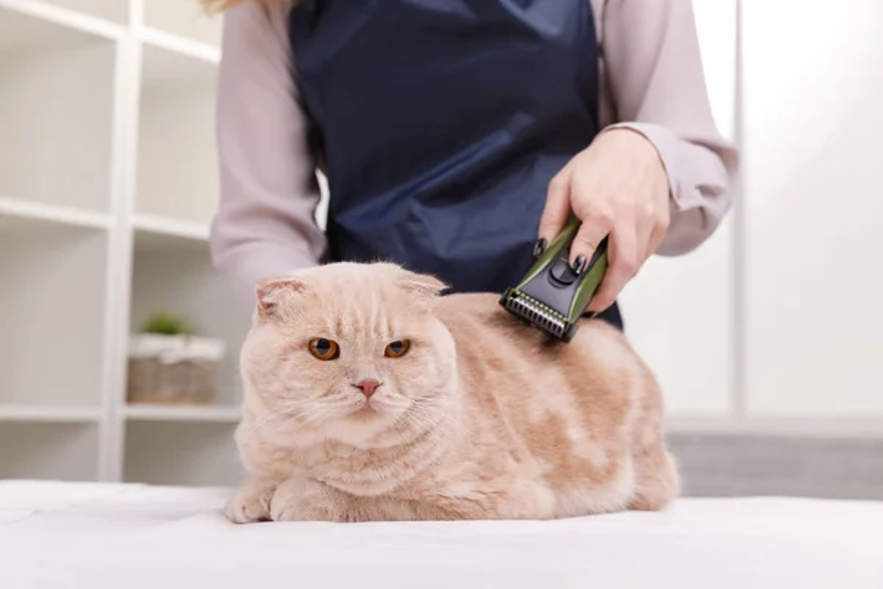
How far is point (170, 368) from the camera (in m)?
2.281
